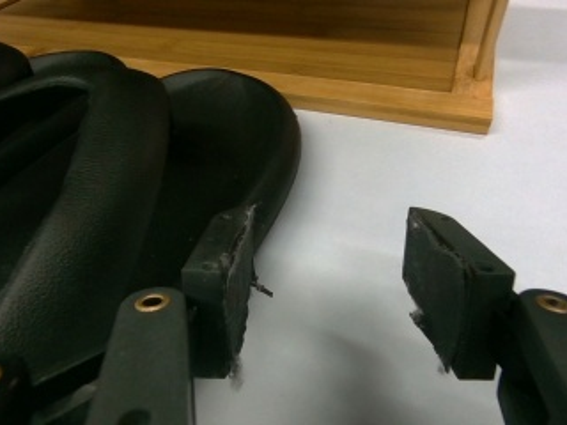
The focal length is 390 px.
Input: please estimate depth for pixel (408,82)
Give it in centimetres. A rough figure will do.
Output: 22 cm
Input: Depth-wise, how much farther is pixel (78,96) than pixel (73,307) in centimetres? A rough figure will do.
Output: 5 cm
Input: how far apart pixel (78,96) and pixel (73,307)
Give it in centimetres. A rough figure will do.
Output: 9 cm
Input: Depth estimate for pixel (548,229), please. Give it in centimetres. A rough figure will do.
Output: 15 cm
